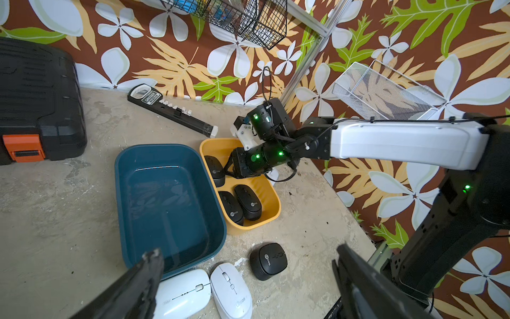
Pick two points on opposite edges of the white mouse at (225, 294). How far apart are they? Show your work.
Physical size: about 6.1 cm
Opposite edges: (213, 298), (247, 287)
Size in the image = sqrt((247 - 213)^2 + (298 - 287)^2) = 36 px
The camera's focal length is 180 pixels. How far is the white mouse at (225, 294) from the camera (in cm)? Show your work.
Distance = focal length * physical size / size in the image = 180 * 6.1 / 36 = 30.5 cm
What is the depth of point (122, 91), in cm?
55.4
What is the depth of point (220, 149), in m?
0.527
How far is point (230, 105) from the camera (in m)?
0.819
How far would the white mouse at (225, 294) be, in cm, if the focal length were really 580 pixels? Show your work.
Distance = focal length * physical size / size in the image = 580 * 6.1 / 36 = 98.3 cm
